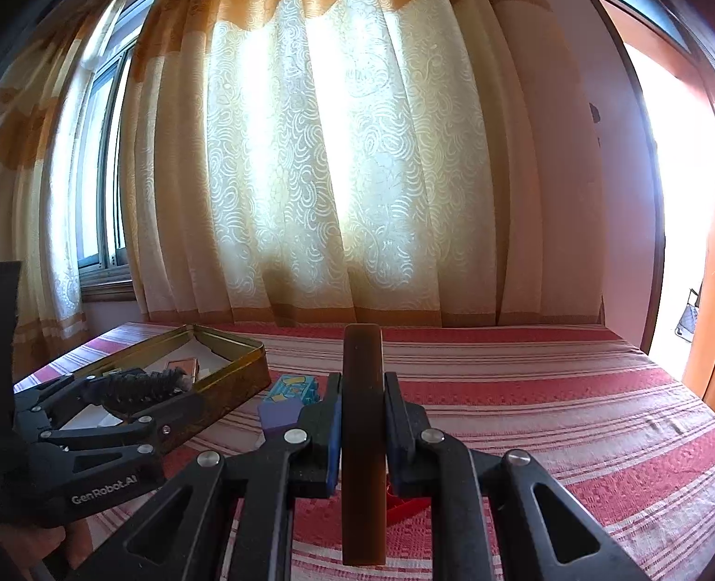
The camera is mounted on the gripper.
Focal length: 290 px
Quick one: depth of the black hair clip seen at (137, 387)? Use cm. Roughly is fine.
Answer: Around 13 cm
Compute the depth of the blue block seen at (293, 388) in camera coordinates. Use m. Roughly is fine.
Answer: Around 0.27 m
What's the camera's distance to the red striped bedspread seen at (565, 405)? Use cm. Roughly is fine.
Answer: Around 24 cm
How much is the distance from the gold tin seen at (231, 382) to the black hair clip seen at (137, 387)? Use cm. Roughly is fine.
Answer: Around 15 cm
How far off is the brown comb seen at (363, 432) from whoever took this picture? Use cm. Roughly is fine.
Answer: Around 9 cm
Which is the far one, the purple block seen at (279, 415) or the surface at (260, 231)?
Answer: The surface at (260, 231)
